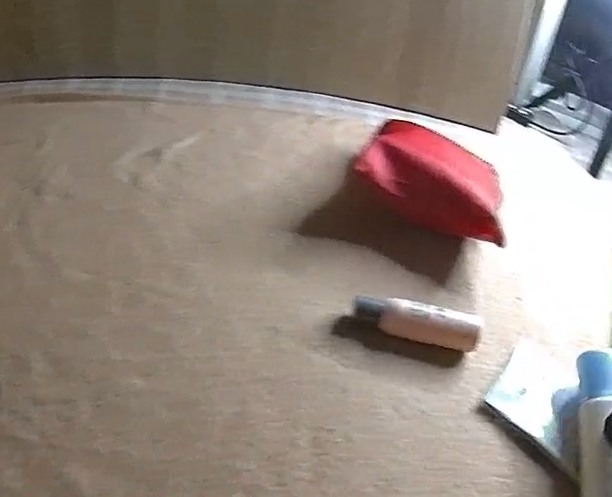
At which pixel can you see a red pouch, and how far away, in millimetres? -> (431, 180), 326 millimetres
For this image, is the camera closer to point (125, 84) or not, when compared with point (500, 319)? -> No
distance camera point (41, 404)
A rough figure will do. Reply in plain English. -> Relative to the camera, point (41, 404) sits at a depth of 218 millimetres.
